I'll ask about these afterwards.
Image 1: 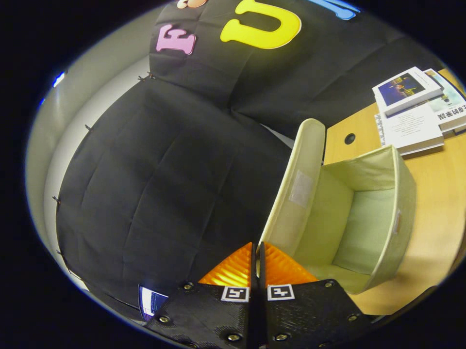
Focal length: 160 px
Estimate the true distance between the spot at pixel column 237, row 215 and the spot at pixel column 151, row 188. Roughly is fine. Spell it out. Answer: twenty inches
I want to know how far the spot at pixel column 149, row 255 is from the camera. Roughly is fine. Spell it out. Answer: twenty-seven inches
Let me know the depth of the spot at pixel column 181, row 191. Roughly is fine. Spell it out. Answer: thirty-two inches
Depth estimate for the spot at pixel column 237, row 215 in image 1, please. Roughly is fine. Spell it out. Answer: thirty-three inches
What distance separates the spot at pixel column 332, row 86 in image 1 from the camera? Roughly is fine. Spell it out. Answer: nineteen inches
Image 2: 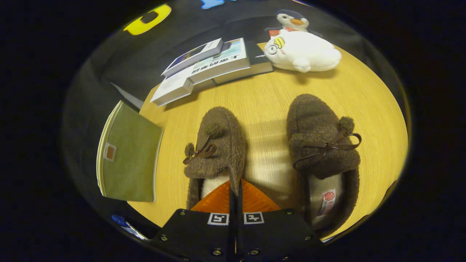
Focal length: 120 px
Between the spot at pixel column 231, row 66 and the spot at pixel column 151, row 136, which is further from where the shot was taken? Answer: the spot at pixel column 151, row 136
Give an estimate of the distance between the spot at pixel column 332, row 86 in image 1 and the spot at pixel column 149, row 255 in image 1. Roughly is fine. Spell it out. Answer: fifty-two inches
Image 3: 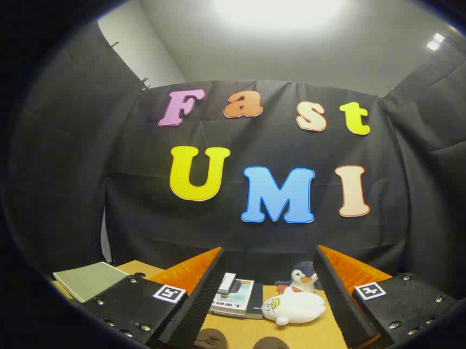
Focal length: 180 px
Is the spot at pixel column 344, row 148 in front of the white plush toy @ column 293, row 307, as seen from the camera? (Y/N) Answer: N
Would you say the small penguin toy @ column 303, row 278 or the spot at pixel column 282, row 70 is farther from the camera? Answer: the spot at pixel column 282, row 70
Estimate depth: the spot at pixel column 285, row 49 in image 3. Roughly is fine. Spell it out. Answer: fifty-six inches
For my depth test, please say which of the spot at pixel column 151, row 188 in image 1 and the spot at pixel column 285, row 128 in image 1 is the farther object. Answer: the spot at pixel column 285, row 128 in image 1
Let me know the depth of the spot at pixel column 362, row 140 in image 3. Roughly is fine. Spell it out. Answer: thirty-one inches
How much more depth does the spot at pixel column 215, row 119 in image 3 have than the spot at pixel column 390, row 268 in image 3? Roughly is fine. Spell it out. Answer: nineteen inches
